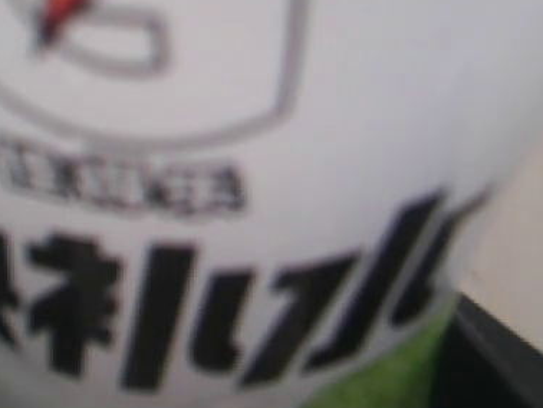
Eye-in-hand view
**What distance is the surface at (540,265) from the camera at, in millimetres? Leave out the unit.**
178

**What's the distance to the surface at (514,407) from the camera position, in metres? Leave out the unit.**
0.077

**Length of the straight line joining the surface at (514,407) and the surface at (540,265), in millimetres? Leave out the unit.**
109

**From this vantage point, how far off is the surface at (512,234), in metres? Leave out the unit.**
0.183

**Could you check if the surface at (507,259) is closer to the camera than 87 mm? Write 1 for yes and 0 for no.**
0

